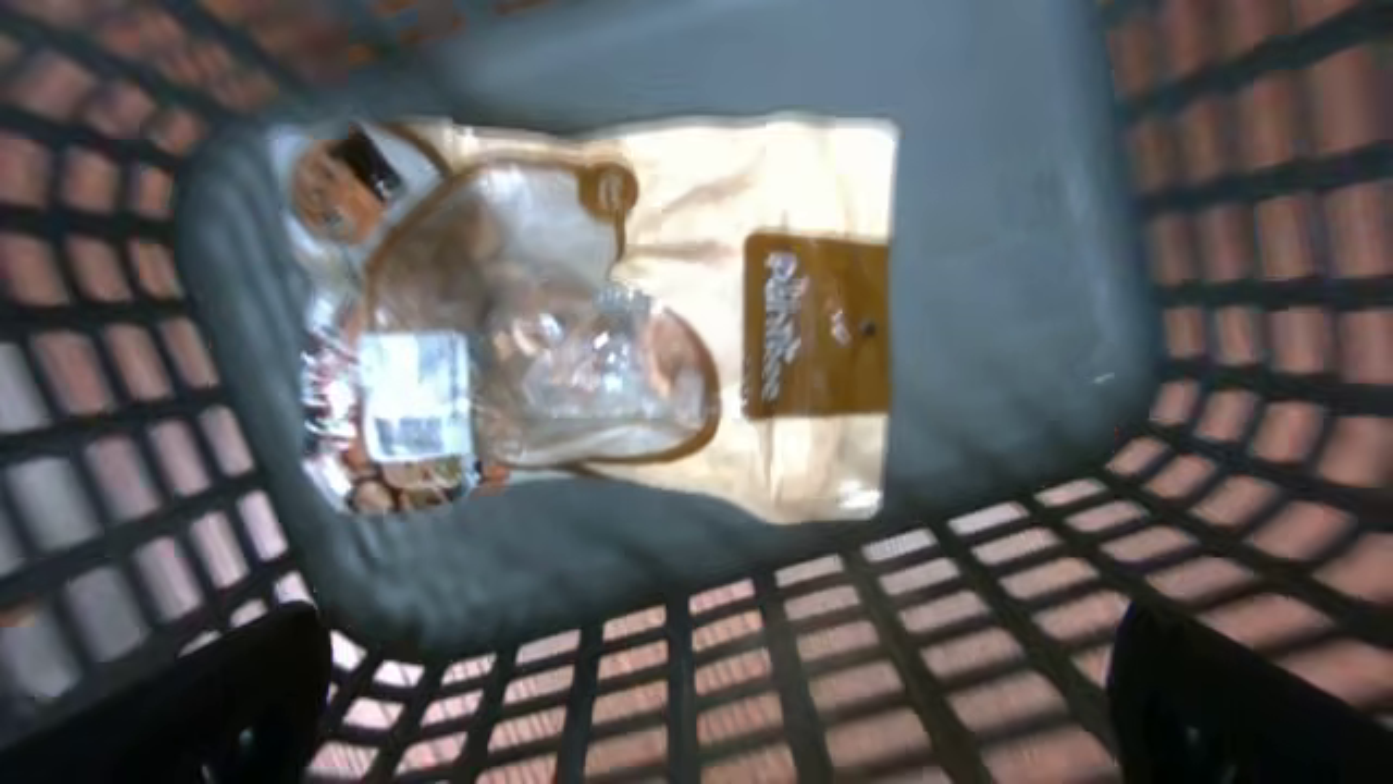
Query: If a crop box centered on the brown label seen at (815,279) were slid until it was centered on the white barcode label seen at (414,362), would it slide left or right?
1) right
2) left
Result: 2
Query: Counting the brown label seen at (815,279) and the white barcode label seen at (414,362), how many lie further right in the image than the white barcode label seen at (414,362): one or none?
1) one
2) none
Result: 1
